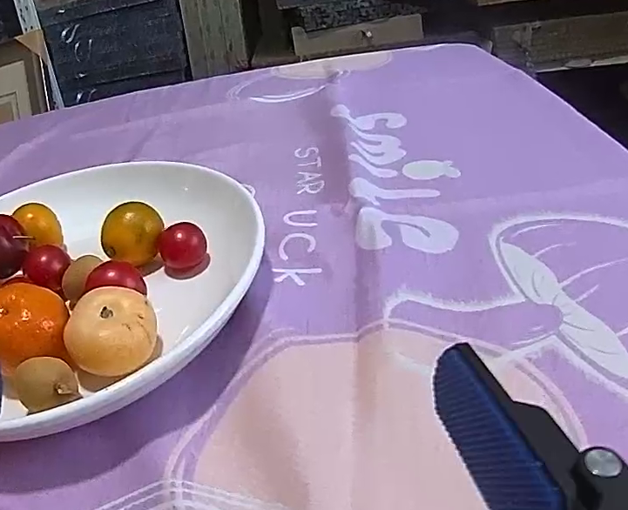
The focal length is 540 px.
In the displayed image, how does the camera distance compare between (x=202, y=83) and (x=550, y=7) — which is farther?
(x=550, y=7)

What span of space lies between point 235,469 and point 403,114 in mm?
379

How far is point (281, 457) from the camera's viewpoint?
199 mm

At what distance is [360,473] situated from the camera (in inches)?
7.47

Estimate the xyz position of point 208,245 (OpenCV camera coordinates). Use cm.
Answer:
(-6.2, -0.5, 31.2)

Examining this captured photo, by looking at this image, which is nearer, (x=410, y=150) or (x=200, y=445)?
(x=200, y=445)

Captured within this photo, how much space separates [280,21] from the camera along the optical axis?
1.375m

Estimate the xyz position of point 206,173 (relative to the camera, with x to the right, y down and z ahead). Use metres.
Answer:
(-0.070, -0.053, 0.343)

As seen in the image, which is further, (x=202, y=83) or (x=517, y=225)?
(x=202, y=83)

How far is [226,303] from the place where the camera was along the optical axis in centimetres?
22.5

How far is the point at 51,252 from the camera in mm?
282

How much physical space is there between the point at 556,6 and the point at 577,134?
41.73 inches

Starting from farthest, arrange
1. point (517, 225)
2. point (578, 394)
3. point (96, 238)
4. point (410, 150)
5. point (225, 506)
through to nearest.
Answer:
point (410, 150) > point (96, 238) > point (517, 225) > point (578, 394) > point (225, 506)

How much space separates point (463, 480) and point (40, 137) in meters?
0.618

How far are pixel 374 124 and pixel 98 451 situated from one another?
14.50 inches

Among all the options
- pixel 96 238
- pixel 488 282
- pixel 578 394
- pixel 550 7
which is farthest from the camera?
pixel 550 7

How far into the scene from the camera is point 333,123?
46.3 centimetres

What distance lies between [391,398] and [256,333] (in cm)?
7.8

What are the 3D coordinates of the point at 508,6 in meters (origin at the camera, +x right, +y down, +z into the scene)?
(0.529, -0.618, 1.219)

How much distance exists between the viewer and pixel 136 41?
1299 millimetres

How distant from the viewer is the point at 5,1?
1.224 m

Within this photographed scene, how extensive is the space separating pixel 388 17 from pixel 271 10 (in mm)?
335

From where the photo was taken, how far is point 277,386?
23.2 centimetres
